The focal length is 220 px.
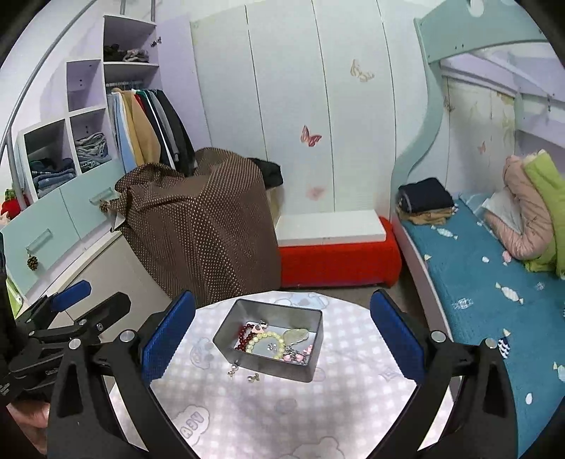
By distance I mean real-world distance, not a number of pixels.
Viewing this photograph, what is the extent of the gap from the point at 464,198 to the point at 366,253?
86.3 cm

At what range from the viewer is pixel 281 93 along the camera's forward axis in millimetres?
1067

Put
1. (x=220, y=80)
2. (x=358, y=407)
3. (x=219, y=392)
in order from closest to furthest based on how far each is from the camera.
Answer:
(x=358, y=407), (x=219, y=392), (x=220, y=80)

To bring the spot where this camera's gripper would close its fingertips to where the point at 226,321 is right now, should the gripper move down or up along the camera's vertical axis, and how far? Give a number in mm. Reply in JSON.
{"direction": "down", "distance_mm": 104}

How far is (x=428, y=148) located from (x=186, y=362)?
1468mm

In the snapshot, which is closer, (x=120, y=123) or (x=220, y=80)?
(x=120, y=123)

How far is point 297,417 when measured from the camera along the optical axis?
0.21 metres

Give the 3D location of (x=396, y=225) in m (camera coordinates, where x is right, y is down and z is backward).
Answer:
(0.684, -0.025, -1.180)

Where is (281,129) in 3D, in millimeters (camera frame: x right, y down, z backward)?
(-2, -588, -1179)

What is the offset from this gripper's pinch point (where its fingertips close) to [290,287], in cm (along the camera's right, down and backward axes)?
(4.7, 31.8, -119.2)

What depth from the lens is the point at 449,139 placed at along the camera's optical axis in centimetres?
98.0

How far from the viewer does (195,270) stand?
778 millimetres

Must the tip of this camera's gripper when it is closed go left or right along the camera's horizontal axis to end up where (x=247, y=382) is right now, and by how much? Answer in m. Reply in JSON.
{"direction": "left", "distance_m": 0.055}

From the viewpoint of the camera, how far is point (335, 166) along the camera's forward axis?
1245 millimetres

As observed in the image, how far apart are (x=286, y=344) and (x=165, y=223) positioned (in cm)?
61.2

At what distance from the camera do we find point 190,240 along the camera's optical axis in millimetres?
706

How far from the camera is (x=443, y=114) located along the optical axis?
912 millimetres

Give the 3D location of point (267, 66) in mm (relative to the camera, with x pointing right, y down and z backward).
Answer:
(-85, -930, -990)

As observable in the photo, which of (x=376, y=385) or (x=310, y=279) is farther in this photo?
(x=310, y=279)

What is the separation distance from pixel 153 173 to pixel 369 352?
1098 mm

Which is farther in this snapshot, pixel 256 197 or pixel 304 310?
pixel 256 197

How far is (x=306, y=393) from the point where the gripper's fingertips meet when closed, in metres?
0.23

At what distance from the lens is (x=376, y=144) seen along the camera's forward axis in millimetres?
1125

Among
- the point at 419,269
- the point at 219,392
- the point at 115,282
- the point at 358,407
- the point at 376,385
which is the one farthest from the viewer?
the point at 419,269

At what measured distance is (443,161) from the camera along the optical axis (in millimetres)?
1059

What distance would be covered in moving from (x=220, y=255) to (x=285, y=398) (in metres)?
0.53

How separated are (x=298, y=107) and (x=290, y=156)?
12.00 inches
